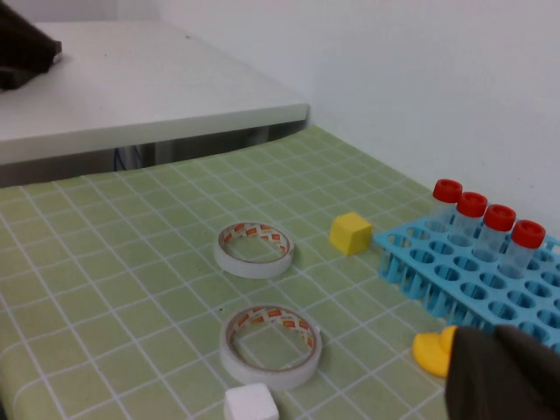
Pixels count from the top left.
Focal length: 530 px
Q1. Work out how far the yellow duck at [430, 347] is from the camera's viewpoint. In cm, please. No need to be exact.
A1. 50 centimeters.

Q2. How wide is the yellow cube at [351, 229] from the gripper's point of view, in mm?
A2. 53 millimeters.

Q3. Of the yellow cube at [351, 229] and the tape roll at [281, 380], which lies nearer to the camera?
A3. The tape roll.

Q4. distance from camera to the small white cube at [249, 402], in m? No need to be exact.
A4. 0.42 meters.

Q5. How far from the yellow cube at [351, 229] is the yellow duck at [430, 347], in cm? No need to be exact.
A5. 18 centimeters.

